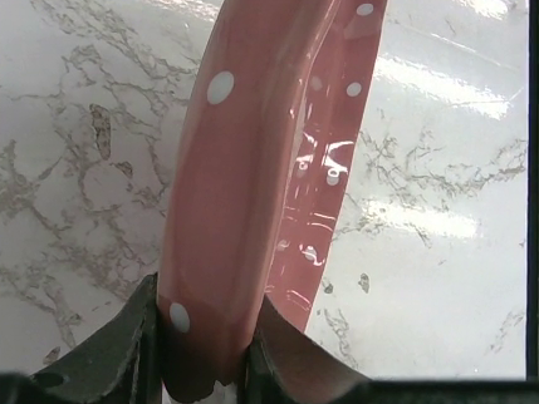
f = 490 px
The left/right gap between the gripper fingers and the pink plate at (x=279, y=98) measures 1.5 centimeters to the right.
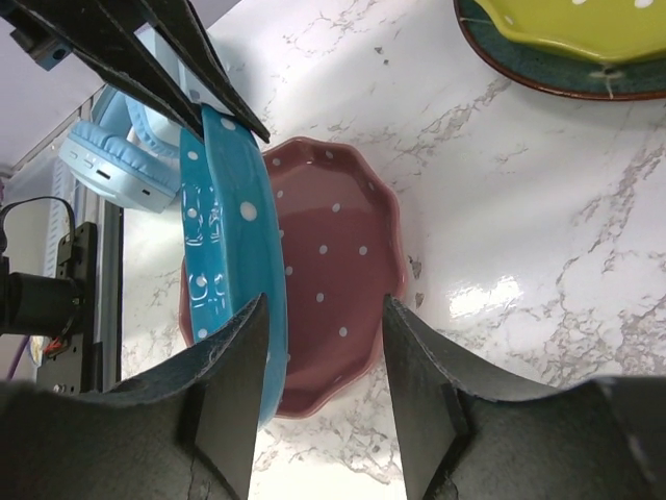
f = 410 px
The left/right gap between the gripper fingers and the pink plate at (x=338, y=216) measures 0.8 centimeters to the right.
